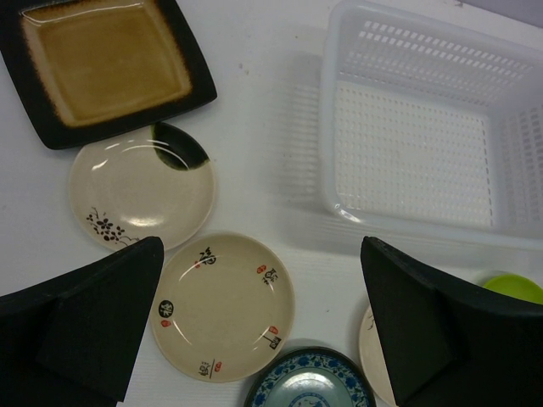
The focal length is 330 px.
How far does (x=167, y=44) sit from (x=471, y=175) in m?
0.45

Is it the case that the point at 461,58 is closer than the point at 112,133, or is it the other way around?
the point at 112,133

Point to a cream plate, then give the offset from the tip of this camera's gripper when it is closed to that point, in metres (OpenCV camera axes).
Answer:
[222,306], offset (-0.049, 0.089, 0.203)

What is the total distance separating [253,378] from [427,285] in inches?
12.14

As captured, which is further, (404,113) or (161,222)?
(404,113)

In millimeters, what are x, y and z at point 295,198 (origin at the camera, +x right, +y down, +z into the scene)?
(27, -11, 405)

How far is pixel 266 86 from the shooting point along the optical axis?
0.43m

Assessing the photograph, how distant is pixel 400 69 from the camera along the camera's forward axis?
0.45 m

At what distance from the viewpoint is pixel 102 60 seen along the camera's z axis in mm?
380

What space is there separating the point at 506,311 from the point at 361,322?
34.9cm

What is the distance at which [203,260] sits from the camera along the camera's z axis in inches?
14.08

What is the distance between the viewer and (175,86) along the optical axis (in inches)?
15.17

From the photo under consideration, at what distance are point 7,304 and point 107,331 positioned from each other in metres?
0.03

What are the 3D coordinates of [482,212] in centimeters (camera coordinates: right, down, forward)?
(29.6, 0.6, 46.5)

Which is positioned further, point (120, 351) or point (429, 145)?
point (429, 145)

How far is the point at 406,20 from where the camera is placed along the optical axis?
0.38m

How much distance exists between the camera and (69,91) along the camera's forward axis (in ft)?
1.18

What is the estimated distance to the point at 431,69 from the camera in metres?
0.45
